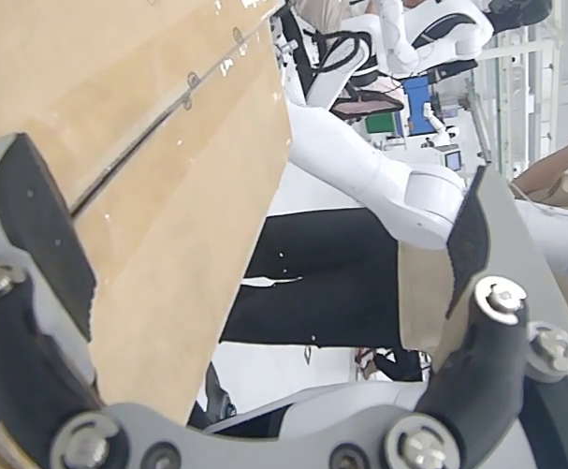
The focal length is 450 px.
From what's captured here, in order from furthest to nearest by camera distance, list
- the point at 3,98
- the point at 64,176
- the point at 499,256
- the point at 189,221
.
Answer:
the point at 189,221, the point at 64,176, the point at 3,98, the point at 499,256

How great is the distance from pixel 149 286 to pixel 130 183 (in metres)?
0.042

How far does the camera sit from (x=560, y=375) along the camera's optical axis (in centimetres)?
8.0

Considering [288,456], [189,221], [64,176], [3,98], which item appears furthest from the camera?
[189,221]

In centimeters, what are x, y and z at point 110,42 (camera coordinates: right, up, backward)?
(-6.3, 7.0, -15.1)

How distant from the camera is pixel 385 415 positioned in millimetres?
68

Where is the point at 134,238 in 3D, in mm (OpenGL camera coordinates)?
(-55, -2, -166)

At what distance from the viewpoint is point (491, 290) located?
0.084m

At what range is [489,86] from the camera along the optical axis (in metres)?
5.935

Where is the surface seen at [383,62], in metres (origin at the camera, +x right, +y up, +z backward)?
(0.421, 0.717, -1.810)

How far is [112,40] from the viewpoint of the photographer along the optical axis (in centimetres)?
15.1

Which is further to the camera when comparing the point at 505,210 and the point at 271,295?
the point at 271,295

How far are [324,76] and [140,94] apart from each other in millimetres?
1997

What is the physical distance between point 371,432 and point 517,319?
33 millimetres

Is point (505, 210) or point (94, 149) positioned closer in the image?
point (505, 210)

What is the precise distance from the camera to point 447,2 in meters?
1.731

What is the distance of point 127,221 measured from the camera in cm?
16.2

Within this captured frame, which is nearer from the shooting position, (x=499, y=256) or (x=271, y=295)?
(x=499, y=256)

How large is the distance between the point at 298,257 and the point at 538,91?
5.989 m

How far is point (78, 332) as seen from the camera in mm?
89

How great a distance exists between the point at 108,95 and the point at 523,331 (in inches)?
5.56

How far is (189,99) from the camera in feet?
0.672

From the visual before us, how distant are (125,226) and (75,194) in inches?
1.05
